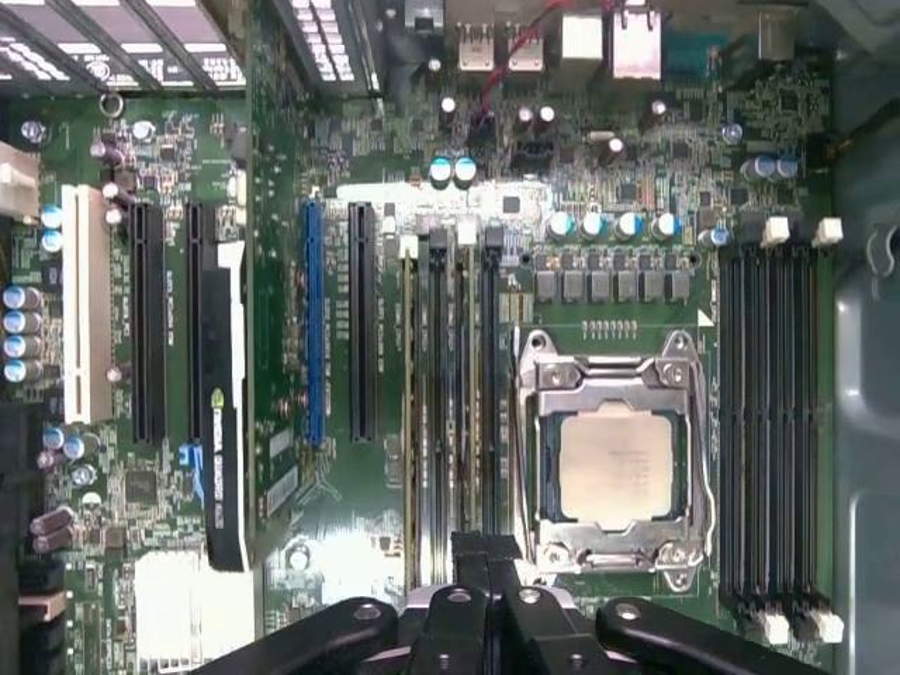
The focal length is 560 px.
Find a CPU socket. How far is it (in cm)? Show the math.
Position in the image: (616, 498)
Edge pixels: (614, 356), (614, 571)
Apparent size = 571 − 356 = 215 px
Real size ≈ 8.3 cm
Depth = focal length × real size ÷ apparent size = 560 × 8.3 ÷ 215 = 21.6 cm
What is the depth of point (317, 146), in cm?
21.5
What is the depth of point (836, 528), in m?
0.22
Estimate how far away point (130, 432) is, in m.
0.21
